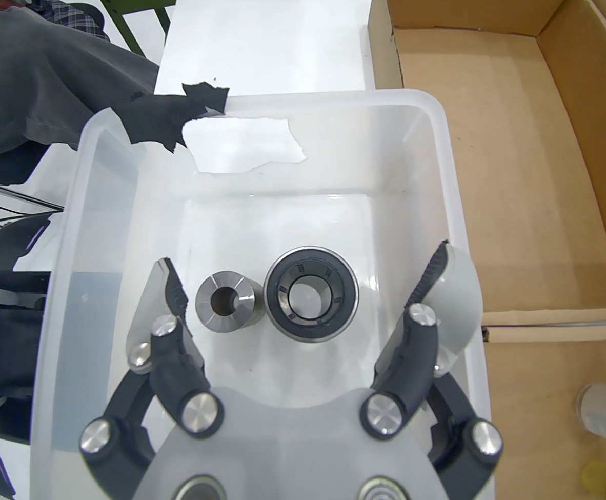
distance from camera to the smaller steel bushing at (x=228, y=303) (cm)?
15.7
distance from camera to the spot at pixel (x=299, y=11) (cm)?
27.3
distance from camera to the spot at pixel (x=279, y=101) (cm)?
12.7
distance from camera to the spot at pixel (x=506, y=62) (cm)?
24.0
distance from camera to the spot at pixel (x=75, y=120) (cm)?
32.8
distance from camera to the spot at pixel (x=77, y=139) (cm)?
34.1
